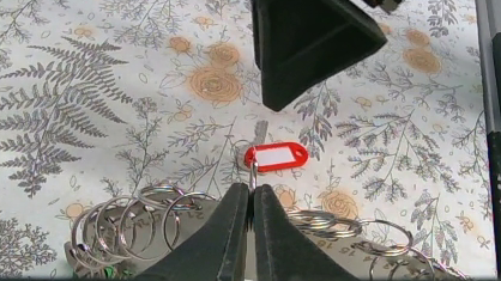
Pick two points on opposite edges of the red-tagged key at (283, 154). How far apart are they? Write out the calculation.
True span ~ 4.8 cm
Edges: (244, 160), (307, 152)
Span in the image = sqrt((307 - 244)**2 + (160 - 152)**2) = 64 px
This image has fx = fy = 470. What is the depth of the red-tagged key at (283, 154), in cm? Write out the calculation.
Depth = focal length * true span / span in the image = 470 * 4.8 / 64 = 35.2 cm
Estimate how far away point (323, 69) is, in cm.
25.2
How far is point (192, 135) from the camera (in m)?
0.337
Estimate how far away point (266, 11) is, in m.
0.218
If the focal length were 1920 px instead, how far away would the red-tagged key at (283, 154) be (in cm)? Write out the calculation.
Depth = focal length * true span / span in the image = 1920 * 4.8 / 64 = 144.0 cm
